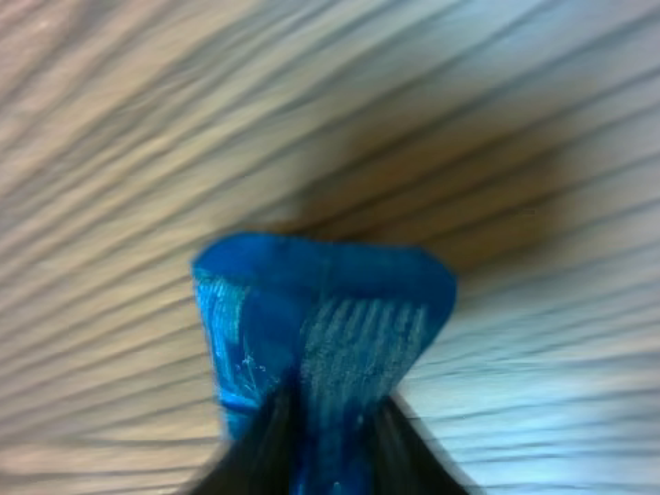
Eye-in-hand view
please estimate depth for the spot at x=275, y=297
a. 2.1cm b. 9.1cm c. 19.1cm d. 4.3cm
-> b
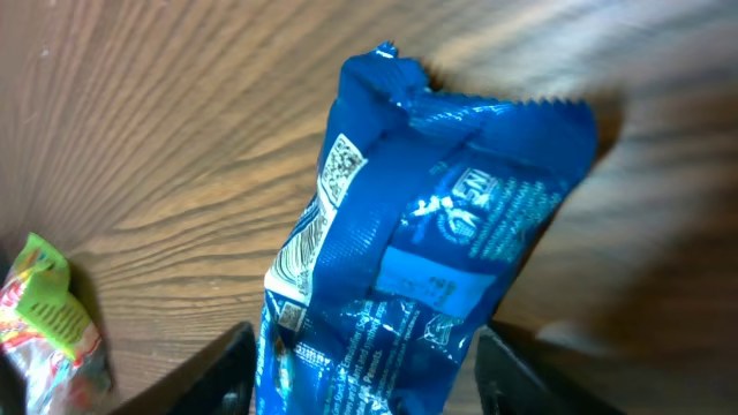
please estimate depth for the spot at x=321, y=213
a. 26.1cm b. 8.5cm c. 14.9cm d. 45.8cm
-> b
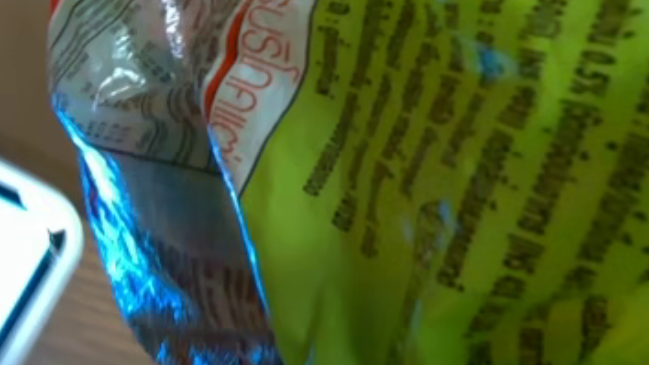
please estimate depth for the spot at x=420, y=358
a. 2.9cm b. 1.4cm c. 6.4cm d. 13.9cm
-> c
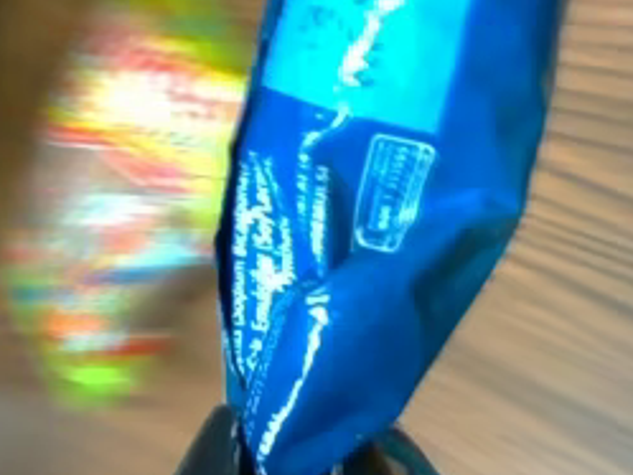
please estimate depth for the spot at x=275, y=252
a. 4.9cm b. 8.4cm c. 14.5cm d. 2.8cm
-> b
